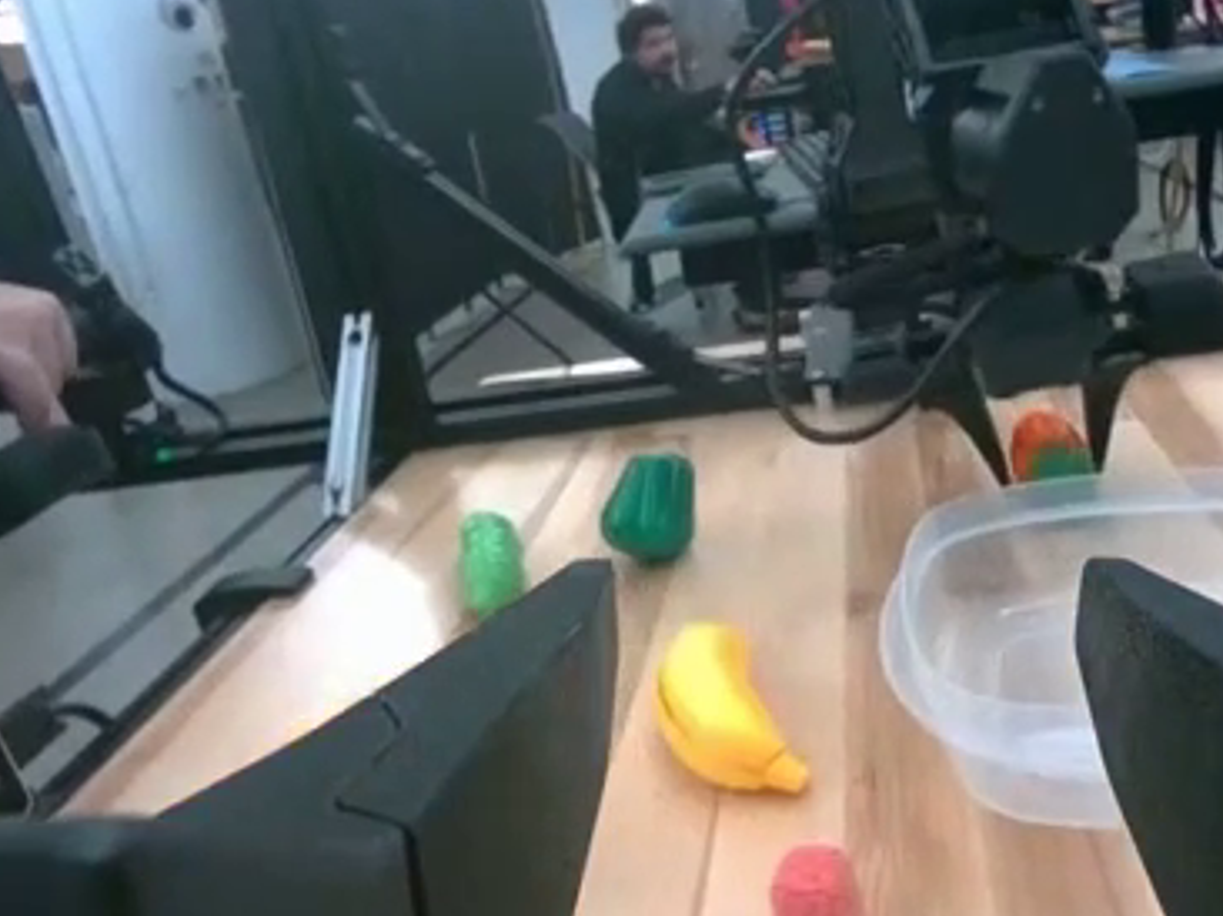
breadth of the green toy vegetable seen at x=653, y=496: 44 mm.
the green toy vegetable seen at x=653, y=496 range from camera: 552 mm.
